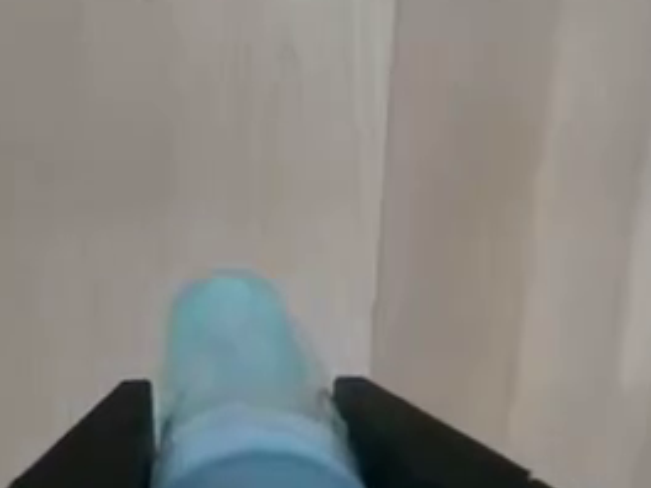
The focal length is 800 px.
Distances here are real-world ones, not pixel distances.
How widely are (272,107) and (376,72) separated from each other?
3.3cm

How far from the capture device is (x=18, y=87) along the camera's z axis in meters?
0.239

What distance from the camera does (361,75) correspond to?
25.5 centimetres

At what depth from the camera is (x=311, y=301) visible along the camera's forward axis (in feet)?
0.870

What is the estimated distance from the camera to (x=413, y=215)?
0.870ft

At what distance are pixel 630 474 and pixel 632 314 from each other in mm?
57

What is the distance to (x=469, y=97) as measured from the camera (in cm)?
26.1

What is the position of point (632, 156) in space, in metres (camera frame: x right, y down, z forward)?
(0.092, -0.027, 0.272)

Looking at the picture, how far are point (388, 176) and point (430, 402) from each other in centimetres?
7.8

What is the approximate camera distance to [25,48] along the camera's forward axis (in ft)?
0.777

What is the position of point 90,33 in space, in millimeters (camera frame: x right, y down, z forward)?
(-72, -65, 239)

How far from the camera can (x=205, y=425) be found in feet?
0.279

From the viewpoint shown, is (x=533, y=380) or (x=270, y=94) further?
(x=533, y=380)

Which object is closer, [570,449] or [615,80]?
[615,80]

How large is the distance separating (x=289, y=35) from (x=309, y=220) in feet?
0.188

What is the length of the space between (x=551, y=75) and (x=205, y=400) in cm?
20.2

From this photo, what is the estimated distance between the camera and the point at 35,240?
24.7cm

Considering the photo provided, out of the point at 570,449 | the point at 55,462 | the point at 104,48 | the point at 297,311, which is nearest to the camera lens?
the point at 55,462

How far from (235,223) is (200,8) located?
0.218 feet

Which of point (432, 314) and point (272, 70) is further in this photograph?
point (432, 314)

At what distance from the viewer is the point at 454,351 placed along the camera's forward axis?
0.904ft

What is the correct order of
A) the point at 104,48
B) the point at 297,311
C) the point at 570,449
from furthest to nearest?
the point at 570,449 > the point at 297,311 > the point at 104,48

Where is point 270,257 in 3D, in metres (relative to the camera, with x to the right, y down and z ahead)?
(-0.019, 0.004, 0.260)
